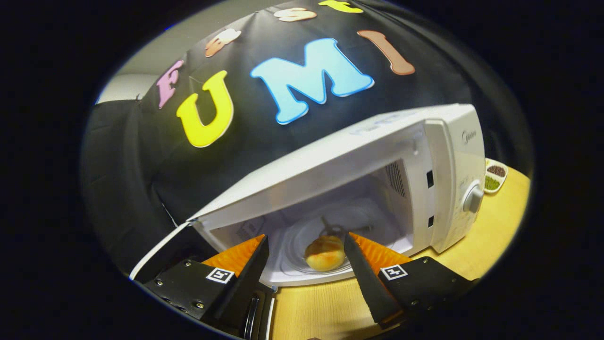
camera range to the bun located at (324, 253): 7.8 inches
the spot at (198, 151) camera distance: 20.5 inches
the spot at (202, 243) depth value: 6.2 inches
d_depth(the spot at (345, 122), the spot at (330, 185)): 12.2 inches
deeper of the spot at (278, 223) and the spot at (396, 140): The spot at (278, 223)
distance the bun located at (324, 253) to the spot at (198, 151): 24.5 inches
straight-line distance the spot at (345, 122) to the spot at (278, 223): 15.5 inches
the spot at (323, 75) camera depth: 15.4 inches
